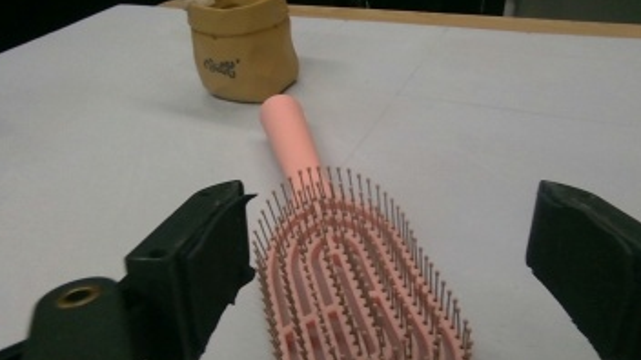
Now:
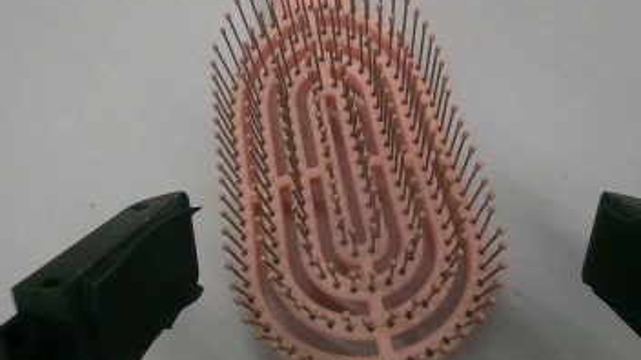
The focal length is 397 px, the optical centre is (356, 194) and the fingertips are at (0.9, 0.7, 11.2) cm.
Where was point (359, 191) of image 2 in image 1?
[365, 316]
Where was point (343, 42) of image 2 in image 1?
[339, 218]
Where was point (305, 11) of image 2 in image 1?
[311, 202]
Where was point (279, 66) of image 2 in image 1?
[297, 239]
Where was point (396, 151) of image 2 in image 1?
[387, 285]
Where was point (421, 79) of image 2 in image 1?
[396, 235]
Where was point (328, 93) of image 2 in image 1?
[333, 253]
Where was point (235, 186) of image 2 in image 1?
[274, 326]
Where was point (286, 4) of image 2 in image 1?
[299, 199]
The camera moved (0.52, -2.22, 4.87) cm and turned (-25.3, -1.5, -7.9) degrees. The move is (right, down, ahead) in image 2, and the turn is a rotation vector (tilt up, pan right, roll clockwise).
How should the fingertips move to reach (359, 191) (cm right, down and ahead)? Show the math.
In image 1: (365, 316)
Lens distortion: small
Without the rotation = (365, 316) rotated by (25.3, 1.5, 7.9) degrees = (371, 138)
Parallax in y = 138 - 191 = -53 px
Pixels from centre = 138 - 194 = -56 px
Depth = (focal length * move down - pixels from centre * move ahead) / parallax = (397 * (-2.22) - (-56) * 4.87) / (-53) = (-881.34 - (-272.72)) / (-53) = -608.62 / (-53) = 11.5 cm
Right of the camera = (x - centre x) * depth / focal length = (359 - 356) * 11.5 / 397 = 0.1 cm
Down from the camera = (y - centre y) * depth / focal length = (191 - 194) * 11.5 / 397 = -0.1 cm
Offset = (right, down, depth) - fingertips = (0.1, -0.1, 11.5) - (0.9, 0.7, 11.2) = (-0.8, -0.8, 0.3) cm
Is that point where the fingertips would close? yes
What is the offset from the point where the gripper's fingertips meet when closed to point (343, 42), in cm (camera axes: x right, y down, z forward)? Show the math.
In image 1: (339, 218)
Lens distortion: small
Without the rotation = (339, 218) rotated by (25.3, 1.5, 7.9) degrees = (358, 33)
Parallax in x = 358 - 343 = 15 px
Pixels from centre = 358 - 356 = 2 px
Depth = (focal length * move right - pixels from centre * move ahead) / parallax = (397 * 0.52 - 2 * 4.87) / 15 = (206.44 - 9.74) / 15 = 196.7 / 15 = 13.1 cm
Right of the camera = (x - centre x) * depth / focal length = (343 - 356) * 13.1 / 397 = -0.4 cm
Down from the camera = (y - centre y) * depth / focal length = (42 - 194) * 13.1 / 397 = -5.0 cm
Offset = (right, down, depth) - fingertips = (-0.4, -5.0, 13.1) - (0.9, 0.7, 11.2) = (-1.3, -5.7, 1.9) cm
Is that point where the fingertips would close? no
